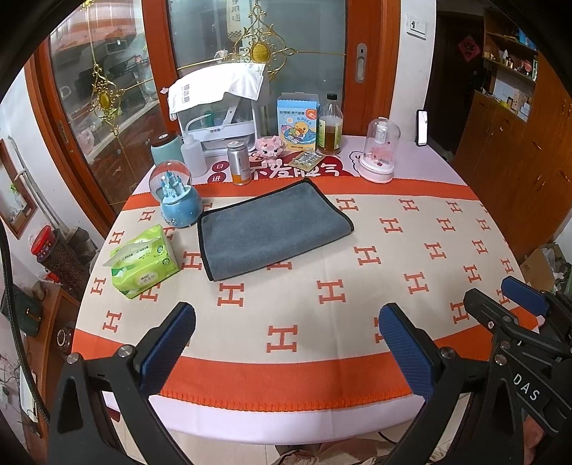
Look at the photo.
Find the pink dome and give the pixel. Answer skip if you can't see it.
[381, 150]

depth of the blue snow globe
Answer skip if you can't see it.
That's 43.4 cm.

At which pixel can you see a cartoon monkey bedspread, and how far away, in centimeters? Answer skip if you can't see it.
skip

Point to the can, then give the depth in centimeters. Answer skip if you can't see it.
[238, 163], 52.1 cm

